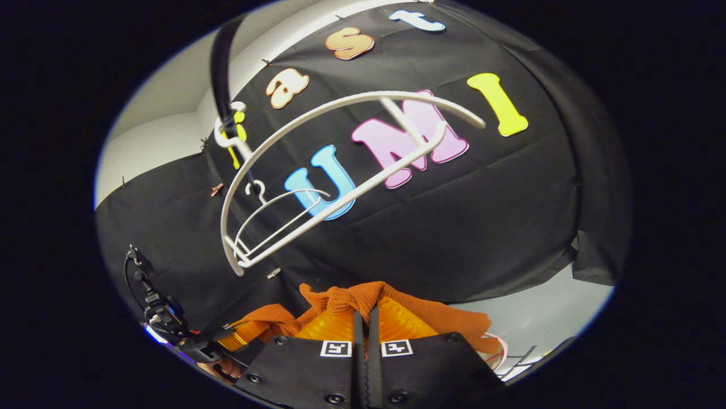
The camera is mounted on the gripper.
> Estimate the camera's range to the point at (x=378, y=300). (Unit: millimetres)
The point at (x=378, y=300) appears at a camera distance of 120 millimetres.
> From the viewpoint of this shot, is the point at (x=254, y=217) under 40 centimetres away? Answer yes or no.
No.
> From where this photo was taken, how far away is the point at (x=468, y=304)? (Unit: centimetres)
Looking through the camera, the point at (x=468, y=304) is about 99.4 centimetres away.
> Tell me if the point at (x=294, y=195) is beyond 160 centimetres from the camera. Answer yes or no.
No.
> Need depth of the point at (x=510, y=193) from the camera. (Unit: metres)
The point at (x=510, y=193) appears at a camera distance of 0.594 metres.
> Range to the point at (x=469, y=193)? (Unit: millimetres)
In camera coordinates, the point at (x=469, y=193) has a depth of 649 millimetres.
